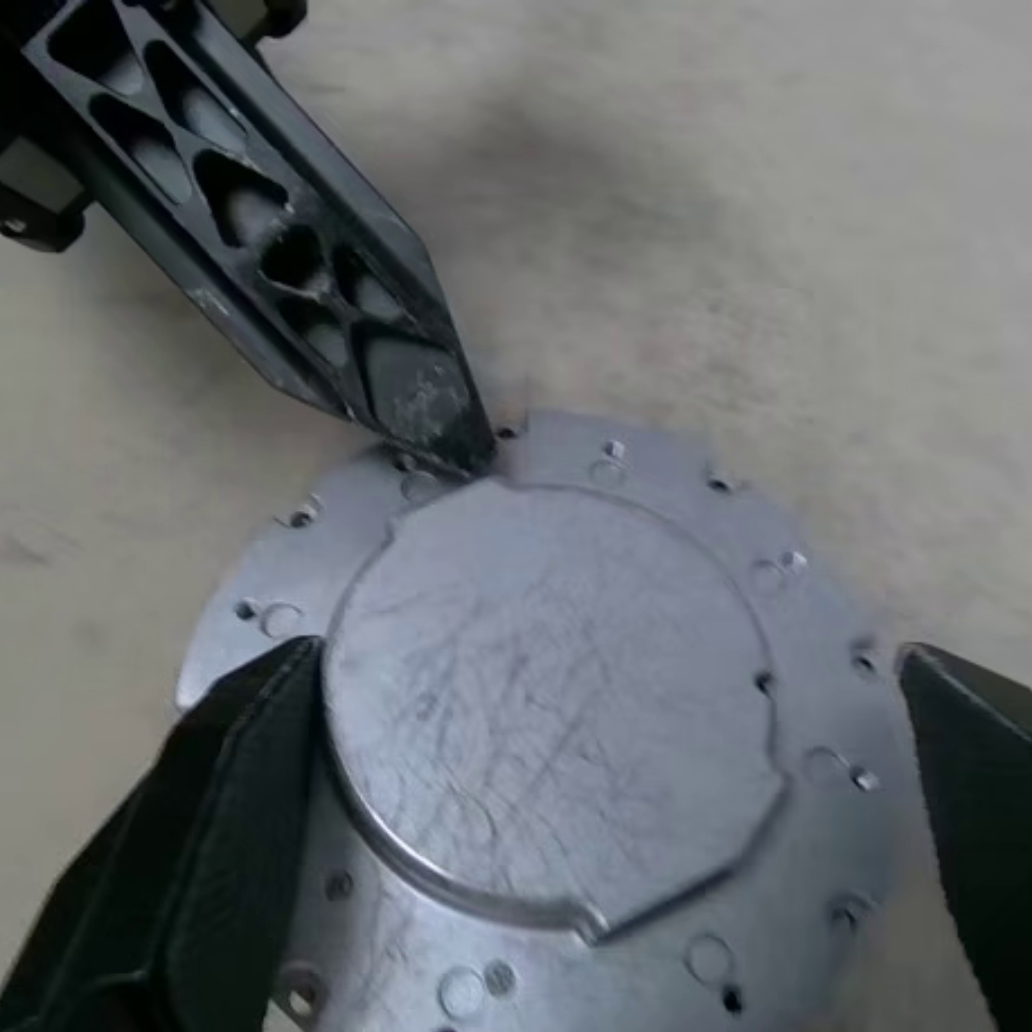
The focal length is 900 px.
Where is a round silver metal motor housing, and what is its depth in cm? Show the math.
Pixel: (611, 778)
Edge pixels: (308, 846), (878, 656)
Span in pixels = sqrt((878 - 308)^2 + (846 - 656)^2) = 601 px
Actual span: about 7.0 cm
Depth = focal length * actual span / span in pixels = 900 * 7.0 / 601 = 10.5 cm
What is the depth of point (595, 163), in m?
0.20
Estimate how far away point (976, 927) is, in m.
0.08
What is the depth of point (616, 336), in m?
0.17
